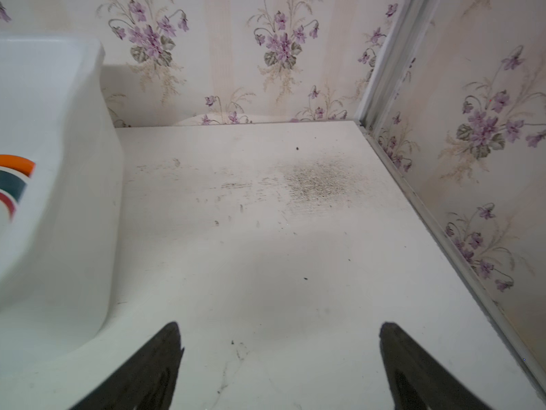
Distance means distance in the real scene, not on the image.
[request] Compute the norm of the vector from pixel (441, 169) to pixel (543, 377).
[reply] About 26.8cm.
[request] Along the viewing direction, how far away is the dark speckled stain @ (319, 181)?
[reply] About 37.1cm.
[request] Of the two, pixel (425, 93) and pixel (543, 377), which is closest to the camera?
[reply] Pixel (543, 377).
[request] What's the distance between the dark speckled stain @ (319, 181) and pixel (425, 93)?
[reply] About 23.8cm.
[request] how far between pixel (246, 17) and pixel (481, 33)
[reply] About 34.2cm.
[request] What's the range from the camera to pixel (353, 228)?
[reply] About 32.2cm.
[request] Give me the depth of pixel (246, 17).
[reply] About 38.2cm.
